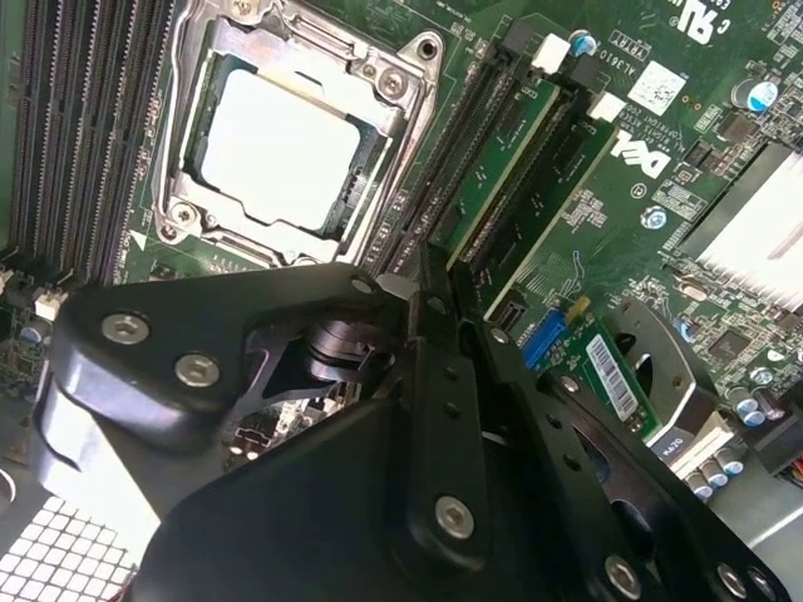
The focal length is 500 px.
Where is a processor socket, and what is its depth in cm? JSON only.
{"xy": [305, 122], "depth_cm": 15.1}
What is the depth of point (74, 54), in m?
0.148
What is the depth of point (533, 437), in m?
0.089
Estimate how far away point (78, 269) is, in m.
0.185
